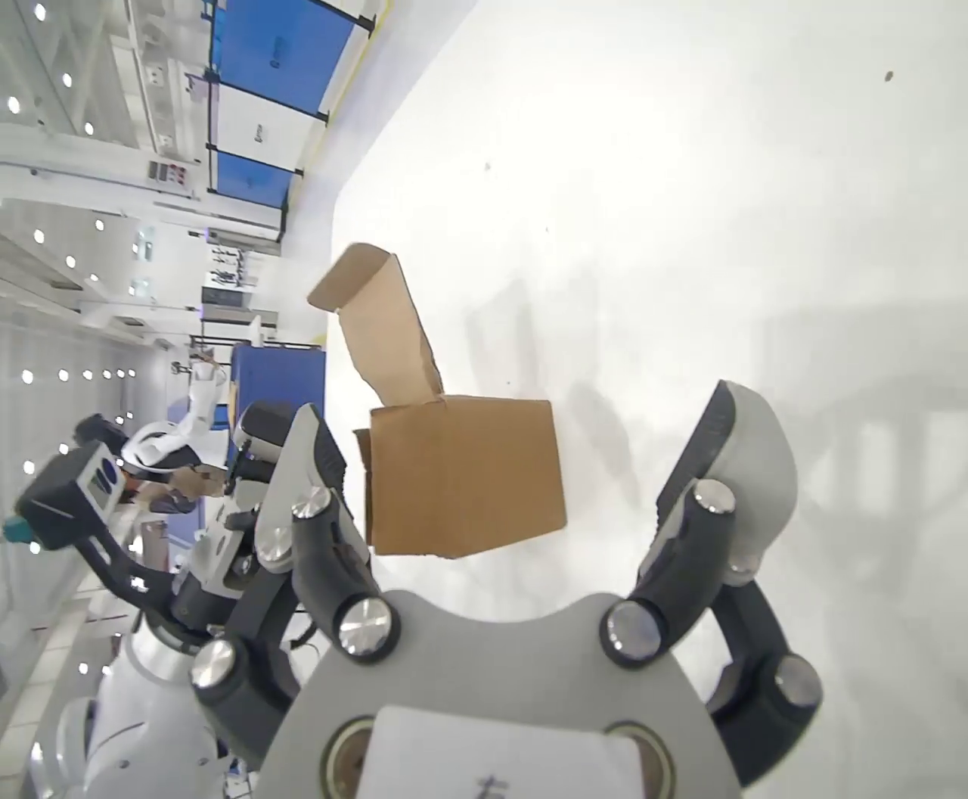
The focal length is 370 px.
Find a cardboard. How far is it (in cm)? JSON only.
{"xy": [462, 475], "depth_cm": 18.4}
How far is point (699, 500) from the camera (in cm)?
7.6
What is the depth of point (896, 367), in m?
0.12
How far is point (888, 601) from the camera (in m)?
0.12
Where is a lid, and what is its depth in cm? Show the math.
Location: (364, 287)
Endpoints: (338, 259), (435, 397)
Size in the image = √((435 − 338)² + (397 − 259)²) = 169 px
Physical size ≈ 9.6 cm
Depth = focal length × physical size / size in the image = 370 × 9.6 / 169 = 21.0 cm
